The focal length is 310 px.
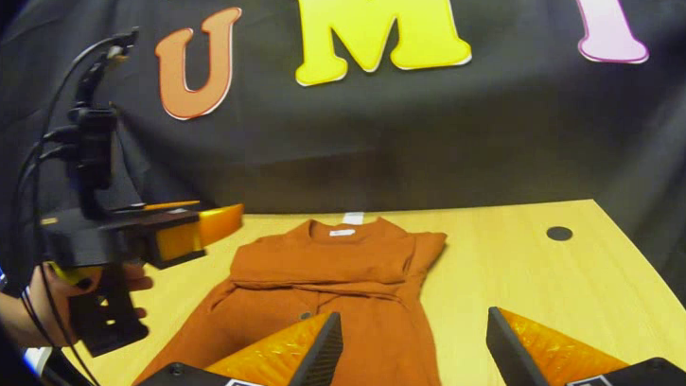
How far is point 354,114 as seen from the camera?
59.6 centimetres

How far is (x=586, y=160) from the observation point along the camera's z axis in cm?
49.7

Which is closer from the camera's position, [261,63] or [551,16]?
[551,16]

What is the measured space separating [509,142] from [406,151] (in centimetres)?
21.6

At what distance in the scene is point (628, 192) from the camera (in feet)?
1.564

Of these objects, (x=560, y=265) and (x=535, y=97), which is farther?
(x=535, y=97)

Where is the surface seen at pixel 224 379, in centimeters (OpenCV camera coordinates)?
(-4.4, 6.8, 7.7)

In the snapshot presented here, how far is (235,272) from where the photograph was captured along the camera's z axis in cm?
55.4

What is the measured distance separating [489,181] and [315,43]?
50.4 cm

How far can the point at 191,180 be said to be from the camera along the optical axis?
851 mm

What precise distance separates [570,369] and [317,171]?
2.192 feet

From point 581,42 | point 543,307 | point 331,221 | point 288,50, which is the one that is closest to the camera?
point 543,307

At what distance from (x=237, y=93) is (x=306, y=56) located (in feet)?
0.661

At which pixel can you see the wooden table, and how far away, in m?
(562,289), 0.346 m

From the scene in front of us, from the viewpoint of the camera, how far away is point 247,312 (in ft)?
1.512

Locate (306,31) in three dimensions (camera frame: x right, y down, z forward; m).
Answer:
(-0.098, -0.379, 0.555)

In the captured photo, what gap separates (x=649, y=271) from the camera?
28.5cm

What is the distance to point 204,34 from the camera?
633mm
